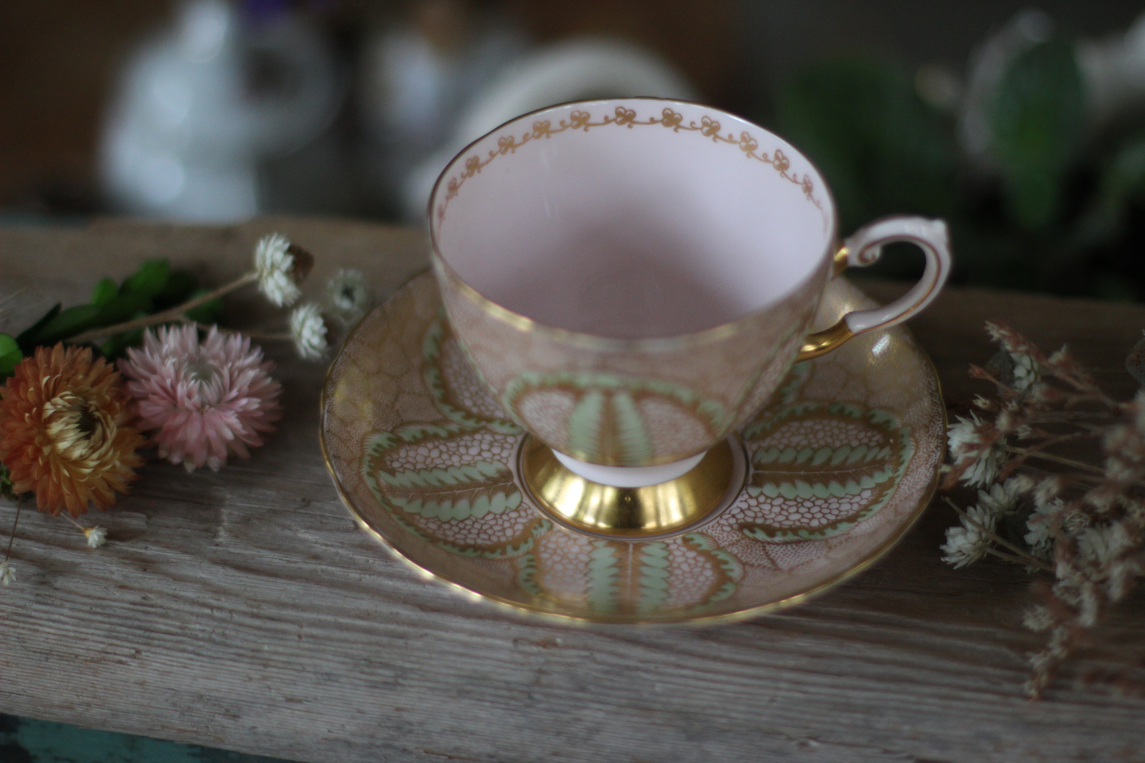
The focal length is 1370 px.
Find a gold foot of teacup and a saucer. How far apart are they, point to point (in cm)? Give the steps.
Gold foot of teacup: at (632, 501), depth ~ 30.5 cm
Saucer: at (705, 570), depth ~ 29.0 cm
Gap across the image ~ 2.0 cm
Depth gap = 30.5 - 29.0 = 1.5 cm
Total distance = sqrt(gap across the image**2 + depth gap**2) = sqrt(2.0**2 + 1.5**2) = 2.5 cm
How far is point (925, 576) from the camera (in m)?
0.301
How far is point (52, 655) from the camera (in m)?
0.296
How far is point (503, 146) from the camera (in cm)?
31.4
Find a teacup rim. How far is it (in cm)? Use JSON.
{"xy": [598, 339], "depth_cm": 25.9}
